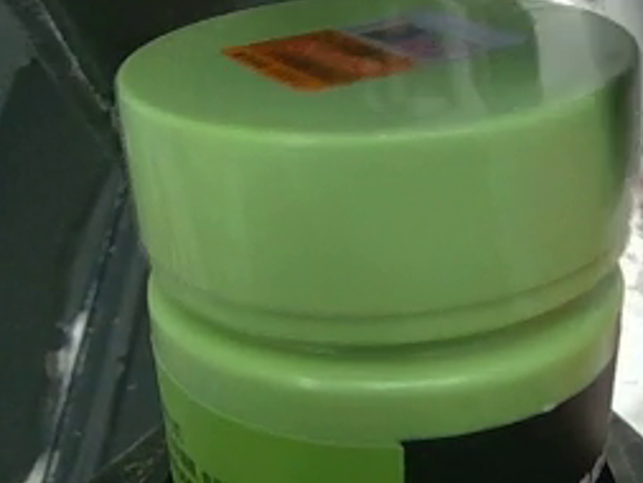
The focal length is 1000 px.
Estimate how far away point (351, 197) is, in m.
0.08
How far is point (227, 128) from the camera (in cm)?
7.6
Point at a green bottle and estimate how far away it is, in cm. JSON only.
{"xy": [385, 176], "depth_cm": 7.5}
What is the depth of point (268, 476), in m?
0.09
